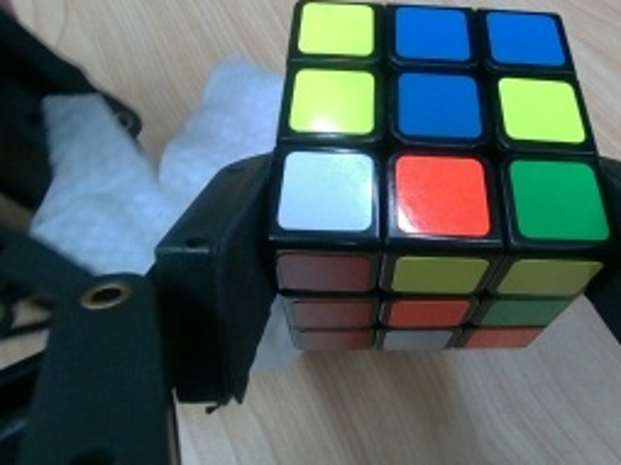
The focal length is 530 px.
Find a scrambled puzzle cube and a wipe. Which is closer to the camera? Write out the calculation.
Scrambled puzzle cube: at (433, 177), depth ≈ 7.8 cm
Wipe: at (128, 184), depth ≈ 13.2 cm
Compare the depths: 7.8 < 13.2
Closer to the camera: scrambled puzzle cube
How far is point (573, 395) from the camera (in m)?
0.166
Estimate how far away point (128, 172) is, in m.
0.133
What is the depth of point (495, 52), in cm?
9.2
